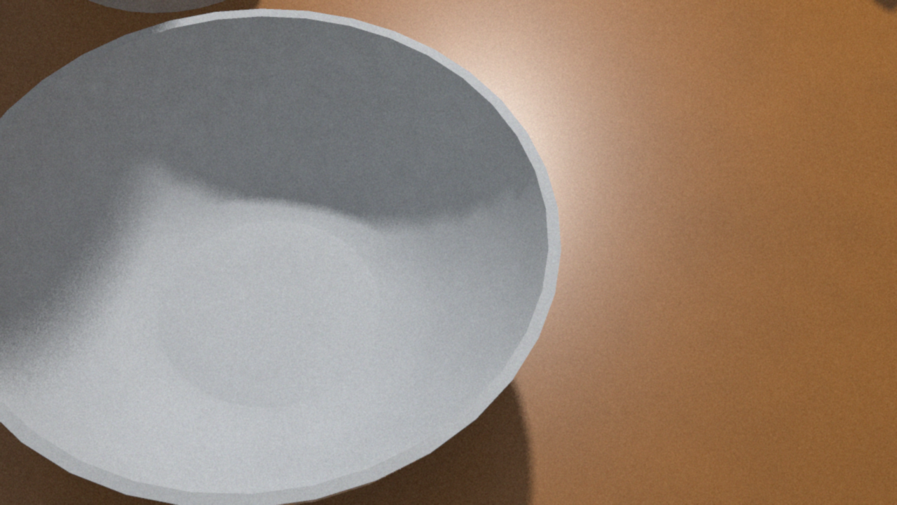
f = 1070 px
camera distance: the spot at pixel x=568, y=236 less than the spot at pixel x=668, y=15? -> yes
Determine whether the spot at pixel x=761, y=437 is positioned at a distance of less than 210 millimetres from the camera. -> no
How much farther away does the bowl near x=263, y=257 sit than the spot at pixel x=115, y=440? -> approximately 49 millimetres
How far does the spot at pixel x=339, y=417 lie from the point of view of this shot? -> approximately 266 millimetres
What is the depth value of the spot at pixel x=670, y=422? -> approximately 276 millimetres
Estimate how far from the lens the spot at pixel x=749, y=344 is. -> approximately 291 millimetres
I'd like to know the distance between the spot at pixel x=670, y=422 and the bowl near x=263, y=257. -> approximately 117 millimetres
